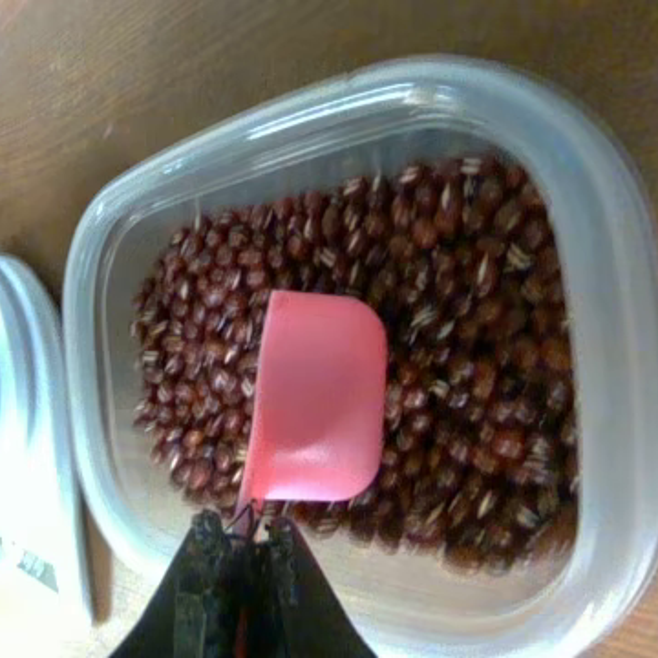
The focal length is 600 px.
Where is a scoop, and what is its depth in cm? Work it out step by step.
Pixel: (317, 435)
Opposite edges: (306, 499), (334, 297)
Size in pixels = √((334 − 306)² + (499 − 297)²) = 204 px
Physical size ≈ 3.9 cm
Depth = focal length × physical size / size in pixels = 600 × 3.9 / 204 = 11.5 cm
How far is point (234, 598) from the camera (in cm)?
6.8
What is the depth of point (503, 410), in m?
0.129
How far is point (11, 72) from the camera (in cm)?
38.1
